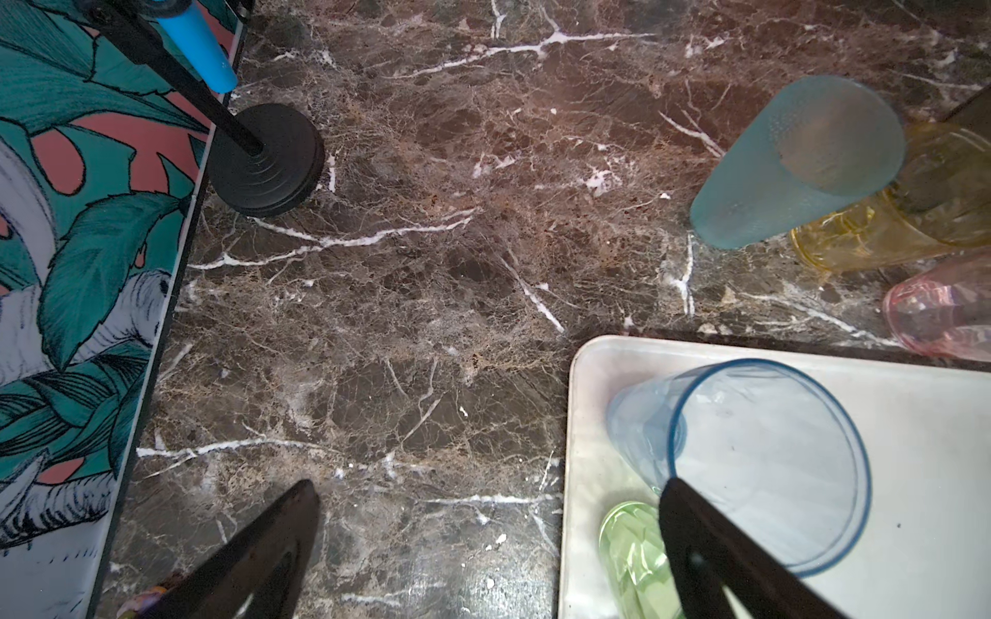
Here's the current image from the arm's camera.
The distance separating the tall green tumbler at (817, 153) from the fingertips is 10 inches.
From the fingertips, the distance to the black round stand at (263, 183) comes to 14 inches.
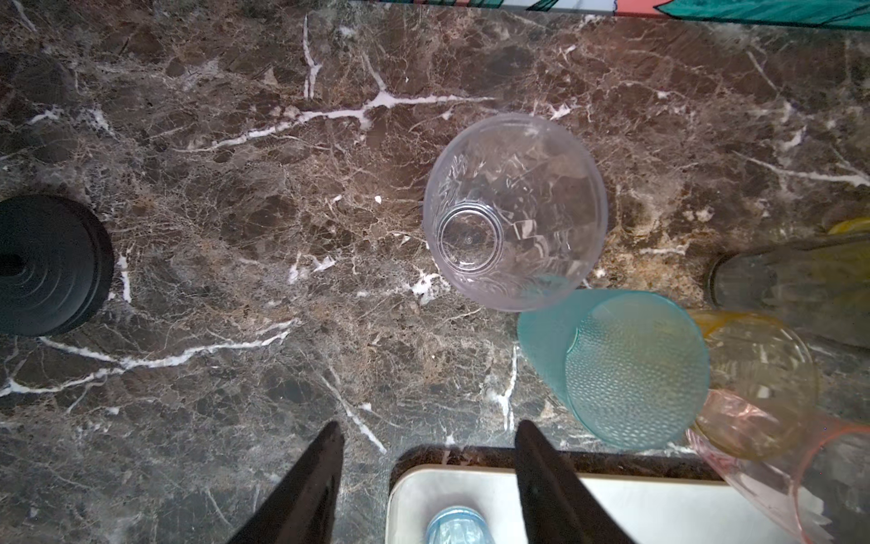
The distance separating the black round stand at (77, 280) from the fingertips is 13 inches.
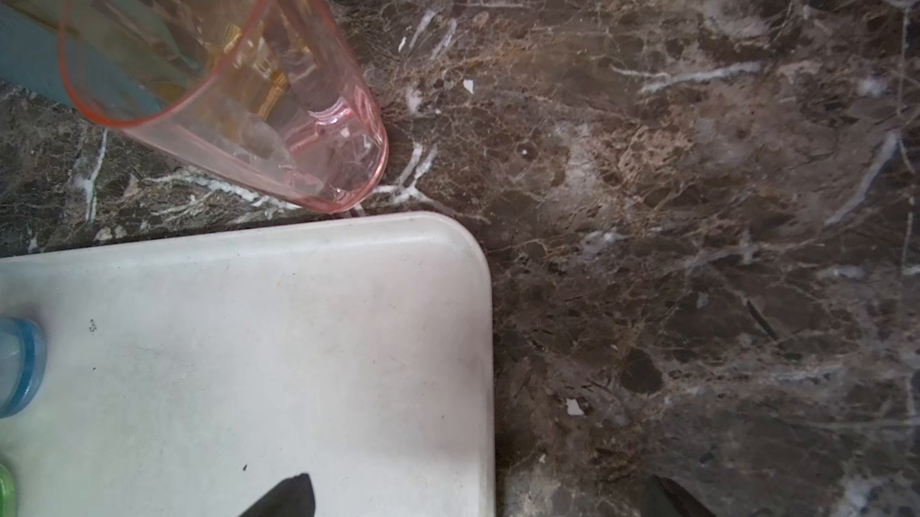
The distance separating the short pink tumbler from the fingertips is 5 inches.
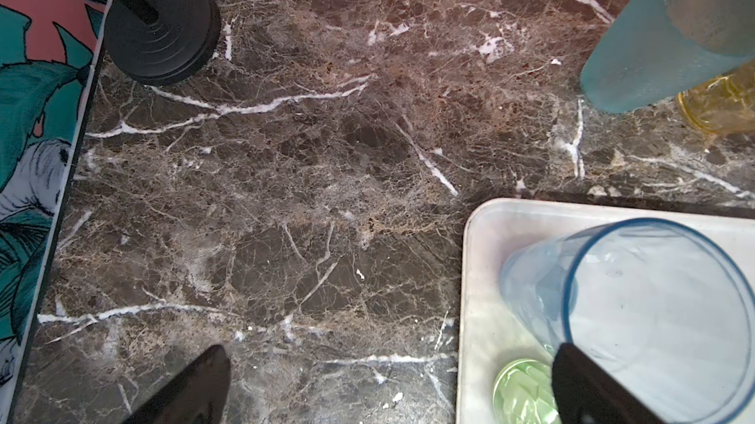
The distance separating the tall green tumbler at (711, 11) from the fingertips is 10 inches.
